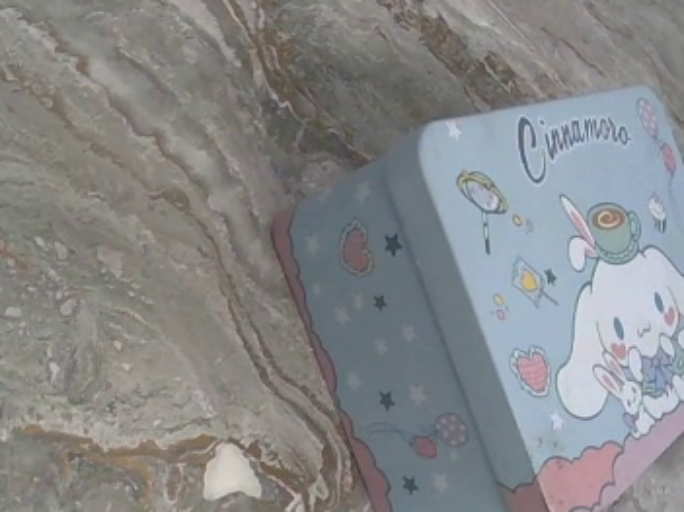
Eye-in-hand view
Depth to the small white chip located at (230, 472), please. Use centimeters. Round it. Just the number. 24
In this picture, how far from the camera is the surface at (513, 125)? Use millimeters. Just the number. 258
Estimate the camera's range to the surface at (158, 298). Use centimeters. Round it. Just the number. 24
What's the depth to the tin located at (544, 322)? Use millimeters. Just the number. 237
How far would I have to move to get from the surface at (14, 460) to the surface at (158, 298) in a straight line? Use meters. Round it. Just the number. 0.07
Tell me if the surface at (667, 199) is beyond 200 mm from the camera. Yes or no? Yes
